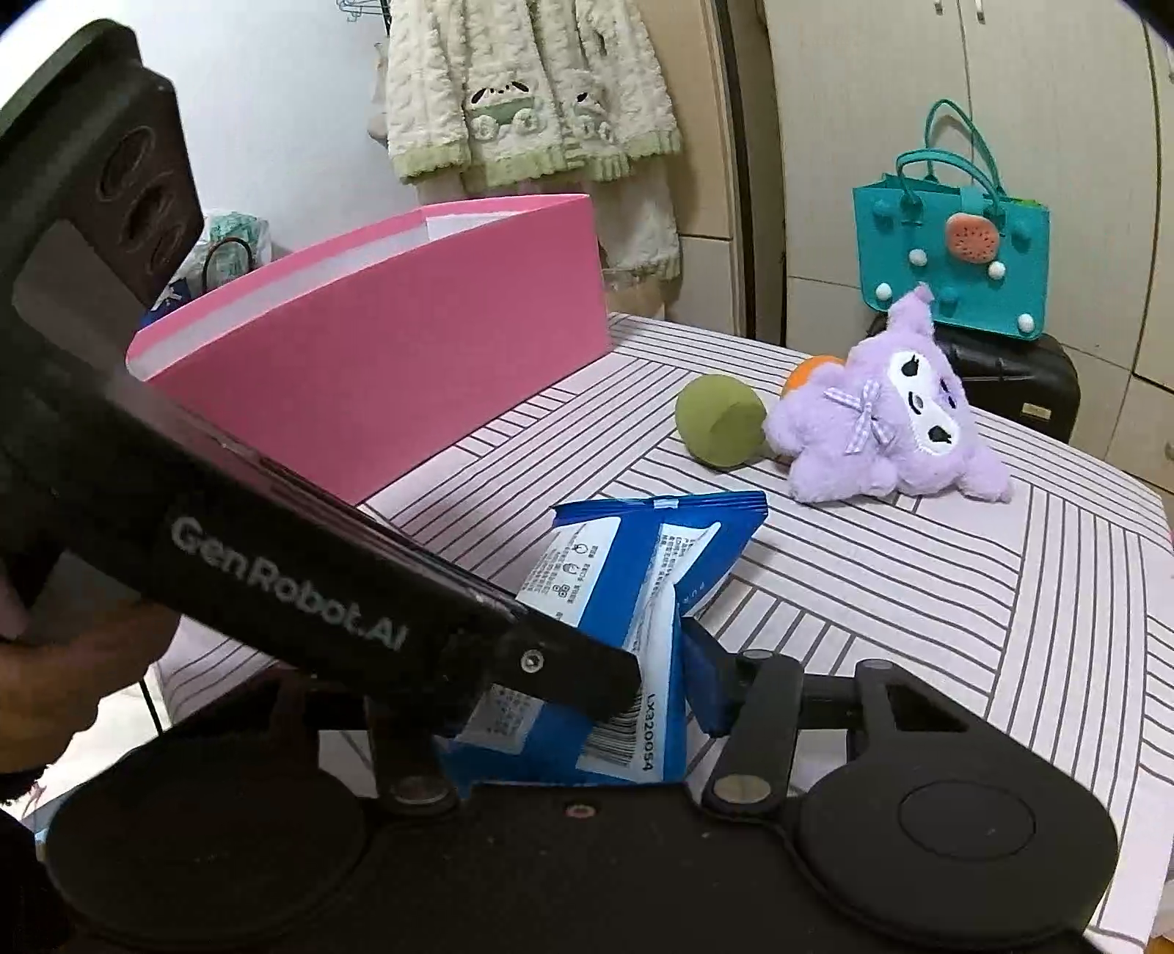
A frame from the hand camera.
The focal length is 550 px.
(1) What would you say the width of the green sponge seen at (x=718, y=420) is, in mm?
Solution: About 39 millimetres, judging by the image.
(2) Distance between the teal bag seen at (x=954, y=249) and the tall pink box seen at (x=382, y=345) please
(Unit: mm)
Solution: approx 695 millimetres
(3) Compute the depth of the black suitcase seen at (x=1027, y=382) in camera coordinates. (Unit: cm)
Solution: 53 centimetres.
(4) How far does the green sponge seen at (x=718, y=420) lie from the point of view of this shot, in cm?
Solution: 23 centimetres from the camera.
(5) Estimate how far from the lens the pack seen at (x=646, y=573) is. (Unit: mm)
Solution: Somewhere near 161 millimetres.
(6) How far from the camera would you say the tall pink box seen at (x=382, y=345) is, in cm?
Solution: Roughly 23 centimetres from the viewpoint.
